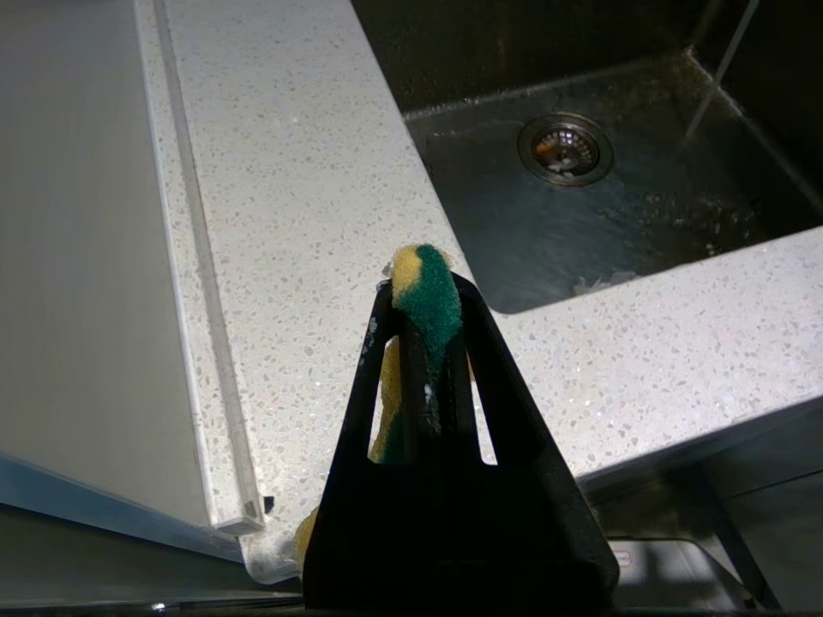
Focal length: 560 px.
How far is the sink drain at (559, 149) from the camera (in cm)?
71.8
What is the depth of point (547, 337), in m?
0.329
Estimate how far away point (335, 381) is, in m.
0.320
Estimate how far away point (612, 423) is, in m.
0.305
